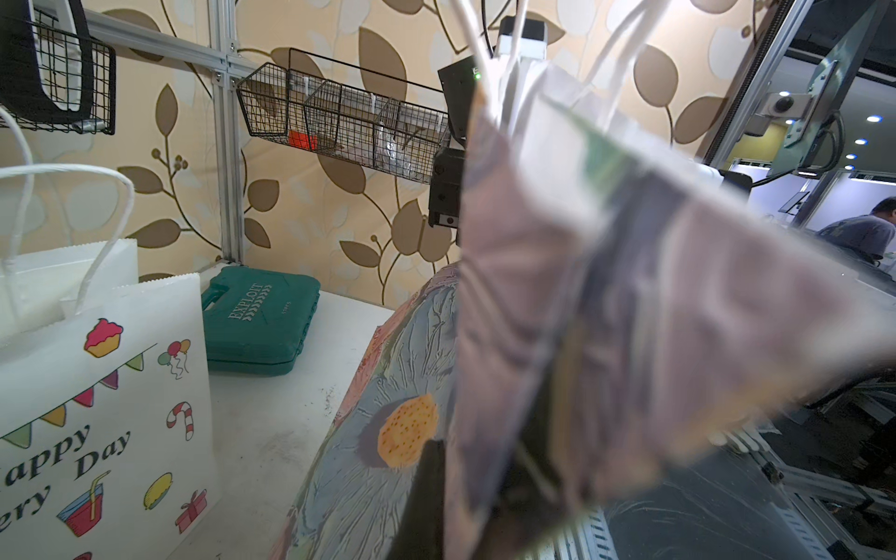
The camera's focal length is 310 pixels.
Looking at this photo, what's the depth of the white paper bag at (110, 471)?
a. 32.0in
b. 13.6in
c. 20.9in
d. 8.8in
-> d. 8.8in
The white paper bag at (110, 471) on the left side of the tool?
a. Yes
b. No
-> a. Yes
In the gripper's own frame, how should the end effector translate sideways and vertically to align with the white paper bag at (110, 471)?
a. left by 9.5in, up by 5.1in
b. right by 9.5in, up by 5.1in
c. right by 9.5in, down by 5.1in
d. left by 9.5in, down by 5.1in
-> d. left by 9.5in, down by 5.1in
